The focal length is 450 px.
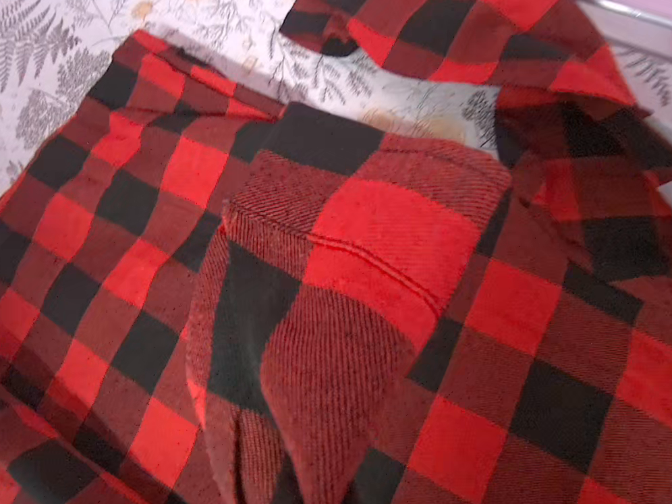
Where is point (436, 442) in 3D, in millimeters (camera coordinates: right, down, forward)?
(54, 96, 259)

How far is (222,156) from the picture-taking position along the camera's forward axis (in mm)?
314

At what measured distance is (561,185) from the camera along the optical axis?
10.97 inches

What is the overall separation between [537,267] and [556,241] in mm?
18

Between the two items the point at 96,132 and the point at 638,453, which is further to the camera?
the point at 96,132

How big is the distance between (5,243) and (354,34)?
1.026 feet

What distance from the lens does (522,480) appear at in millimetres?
249

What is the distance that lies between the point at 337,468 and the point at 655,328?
23.7 cm

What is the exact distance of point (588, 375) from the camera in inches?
9.92

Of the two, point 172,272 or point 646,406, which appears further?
point 172,272

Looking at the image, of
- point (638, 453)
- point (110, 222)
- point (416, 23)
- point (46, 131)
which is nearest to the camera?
point (638, 453)

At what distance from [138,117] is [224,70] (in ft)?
0.252

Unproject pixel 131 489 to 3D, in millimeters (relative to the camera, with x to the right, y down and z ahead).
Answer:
(-126, 135, 284)

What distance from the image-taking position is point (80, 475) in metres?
0.278

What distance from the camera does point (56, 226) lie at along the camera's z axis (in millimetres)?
345

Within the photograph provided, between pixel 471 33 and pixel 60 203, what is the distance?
0.324 metres

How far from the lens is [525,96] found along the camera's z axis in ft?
0.976

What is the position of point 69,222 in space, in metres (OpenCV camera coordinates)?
(-0.207, -0.022, 0.343)

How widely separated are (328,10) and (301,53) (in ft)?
0.119

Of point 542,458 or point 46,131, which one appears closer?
point 542,458

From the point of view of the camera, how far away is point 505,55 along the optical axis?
10.60 inches

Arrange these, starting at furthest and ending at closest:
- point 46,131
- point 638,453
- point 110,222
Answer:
point 46,131, point 110,222, point 638,453

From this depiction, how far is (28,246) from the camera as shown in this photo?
1.141 feet
